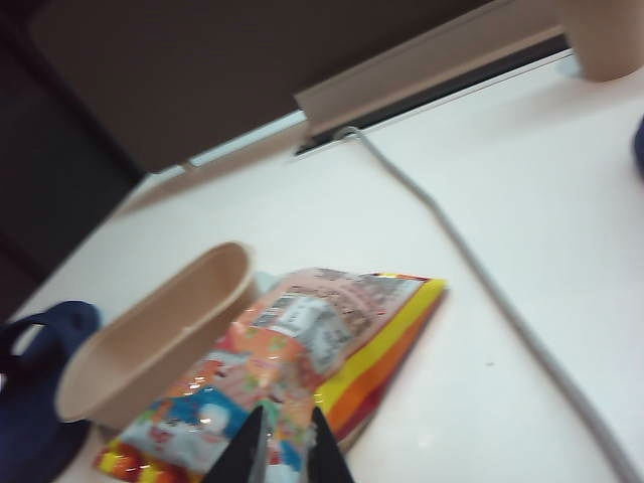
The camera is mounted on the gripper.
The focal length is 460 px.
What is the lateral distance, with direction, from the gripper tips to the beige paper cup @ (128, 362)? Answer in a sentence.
Measured sideways from the fingers, the position of the beige paper cup @ (128, 362) is 17.8 centimetres to the left.

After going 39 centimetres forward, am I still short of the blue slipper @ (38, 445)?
no

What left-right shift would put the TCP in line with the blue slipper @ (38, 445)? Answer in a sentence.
The side offset from the fingertips to the blue slipper @ (38, 445) works out to 23.2 centimetres to the left.

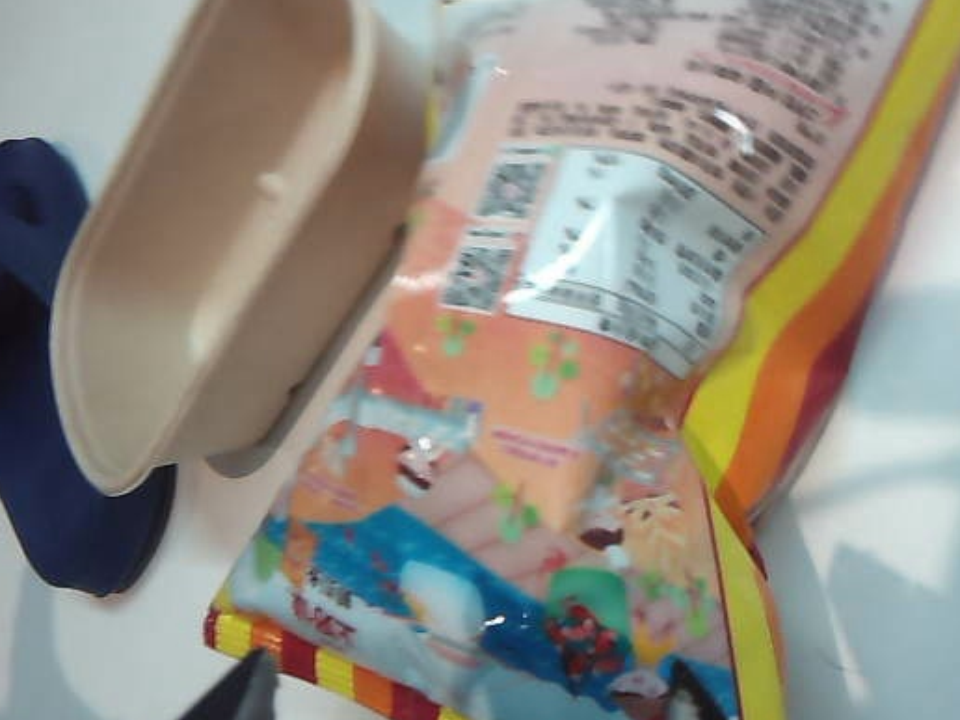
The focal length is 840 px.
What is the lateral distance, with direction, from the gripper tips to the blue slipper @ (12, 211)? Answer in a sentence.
Measured sideways from the fingers, the position of the blue slipper @ (12, 211) is 24.7 centimetres to the left.

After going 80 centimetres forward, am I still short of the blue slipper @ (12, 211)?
no

